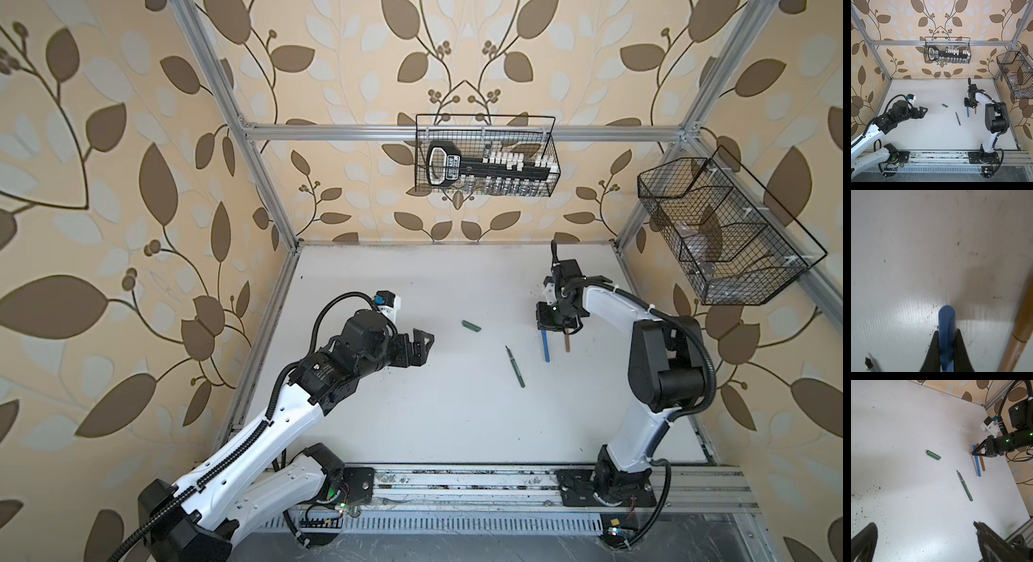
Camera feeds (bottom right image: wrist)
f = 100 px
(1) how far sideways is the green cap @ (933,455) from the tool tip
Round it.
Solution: right: 3 centimeters
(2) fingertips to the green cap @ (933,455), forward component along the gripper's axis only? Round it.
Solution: about 29 centimeters
